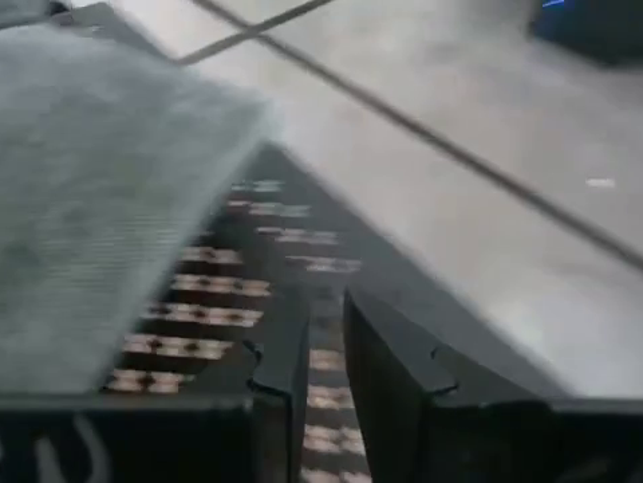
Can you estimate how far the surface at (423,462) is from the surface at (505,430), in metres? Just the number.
0.025
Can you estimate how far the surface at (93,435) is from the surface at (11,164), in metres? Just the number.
0.173
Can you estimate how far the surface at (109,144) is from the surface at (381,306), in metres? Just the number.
0.136
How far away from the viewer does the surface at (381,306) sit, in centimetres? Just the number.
9.4
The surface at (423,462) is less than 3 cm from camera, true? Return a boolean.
False
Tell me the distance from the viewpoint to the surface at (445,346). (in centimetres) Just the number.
7.6
